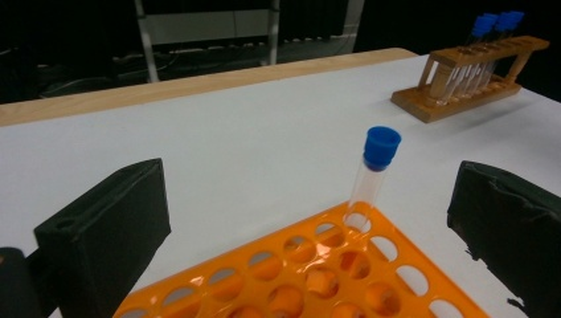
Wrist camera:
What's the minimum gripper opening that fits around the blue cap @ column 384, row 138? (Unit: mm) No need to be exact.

14 millimetres.

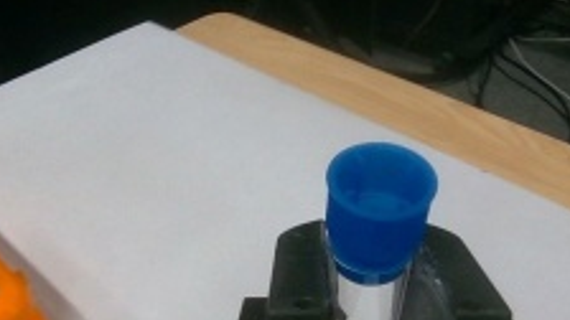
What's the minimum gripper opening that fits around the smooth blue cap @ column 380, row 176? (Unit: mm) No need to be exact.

12 millimetres.

